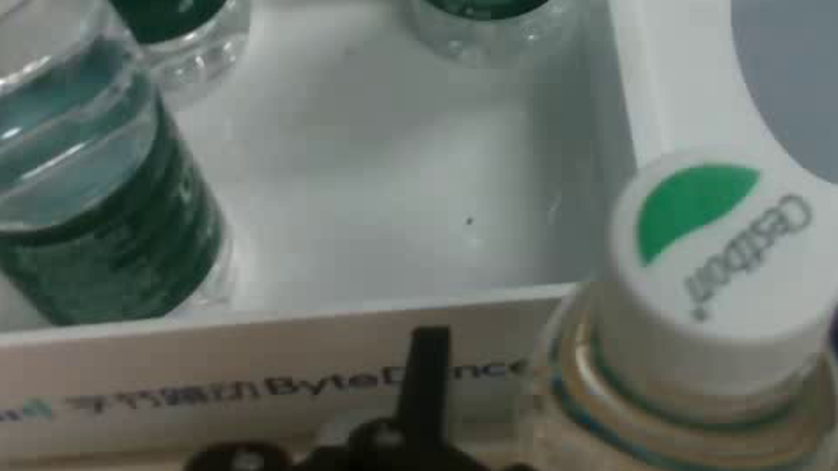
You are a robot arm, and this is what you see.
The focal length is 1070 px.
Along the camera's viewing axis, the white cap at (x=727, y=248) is 14.3 cm out.
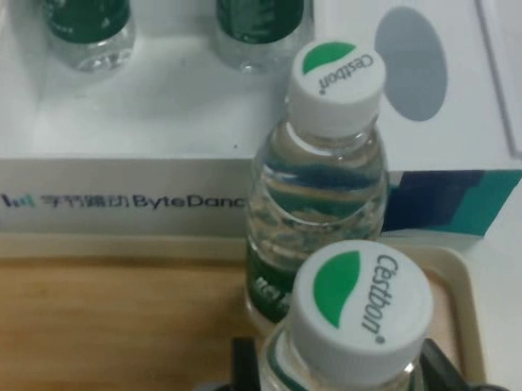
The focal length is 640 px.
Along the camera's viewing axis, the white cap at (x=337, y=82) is 21.4 cm out.
